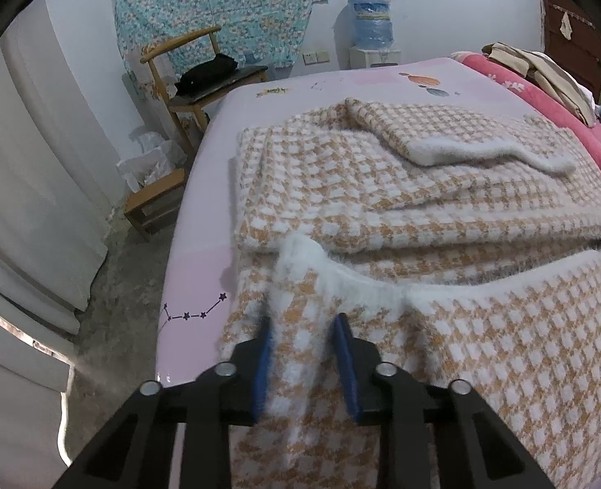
Q1. Tell me by how much the spot at (164, 134) is farther from the camera than the spot at (95, 261).
A1. 0.447 m.

Q2. Give the depth of the spot at (496, 184) relative to the camera.
A2. 0.132 m.

Q3. Say the depth of the spot at (348, 289).
A3. 0.117 m.

Q4. What distance separates the spot at (95, 261) from the spot at (254, 465)?
A4. 1.302 m.

